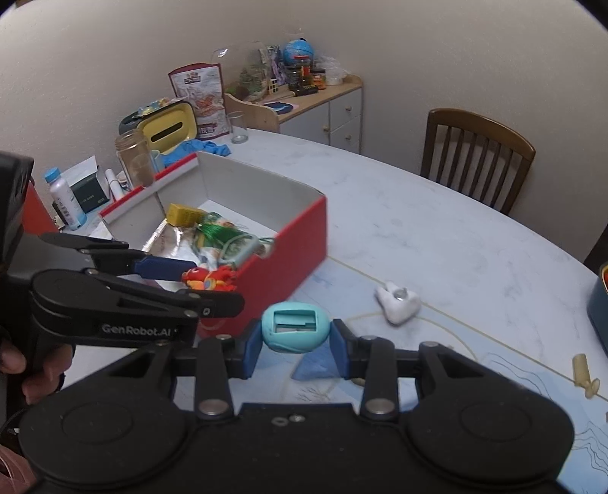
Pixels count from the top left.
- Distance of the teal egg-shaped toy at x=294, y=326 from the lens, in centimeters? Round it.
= 14
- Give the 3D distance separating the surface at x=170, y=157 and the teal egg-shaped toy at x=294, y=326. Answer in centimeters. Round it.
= 65
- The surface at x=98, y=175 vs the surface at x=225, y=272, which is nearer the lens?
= surface at x=225, y=272
